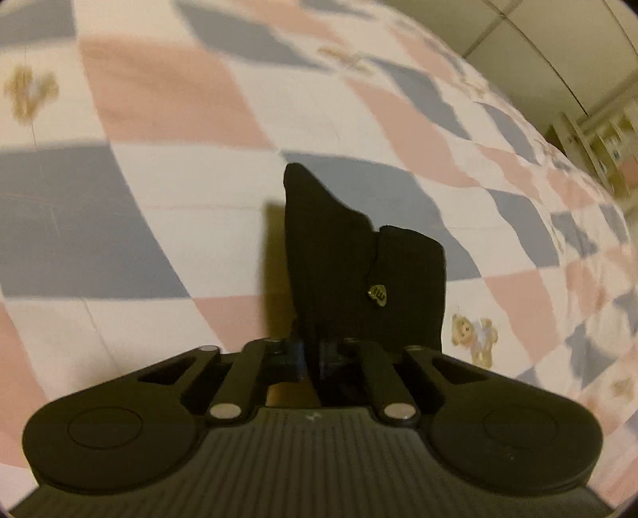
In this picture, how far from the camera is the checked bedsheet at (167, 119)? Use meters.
0.187
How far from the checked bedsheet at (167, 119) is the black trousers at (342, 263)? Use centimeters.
16.7
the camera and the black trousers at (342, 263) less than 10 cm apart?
Nope
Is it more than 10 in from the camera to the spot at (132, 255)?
Nope
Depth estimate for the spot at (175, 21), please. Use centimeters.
21.0
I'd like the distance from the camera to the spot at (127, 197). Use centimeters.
15.9
